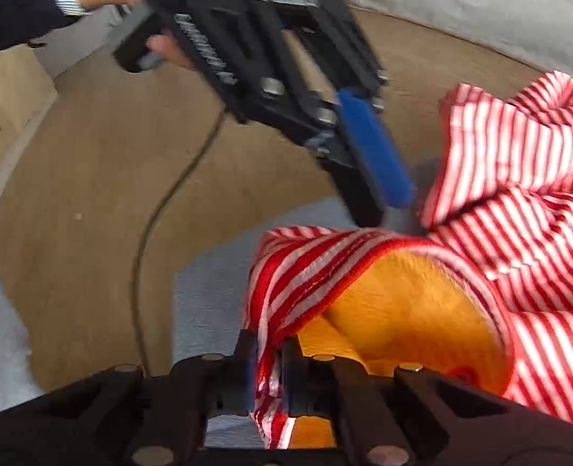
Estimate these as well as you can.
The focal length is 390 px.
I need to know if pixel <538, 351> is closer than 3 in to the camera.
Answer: No
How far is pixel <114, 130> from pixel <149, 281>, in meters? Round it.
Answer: 0.65 m
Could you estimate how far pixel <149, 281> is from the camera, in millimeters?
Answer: 515 mm
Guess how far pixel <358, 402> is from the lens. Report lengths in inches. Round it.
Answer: 3 in
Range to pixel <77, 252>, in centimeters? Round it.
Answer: 63 cm
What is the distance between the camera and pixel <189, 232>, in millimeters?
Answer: 562 mm
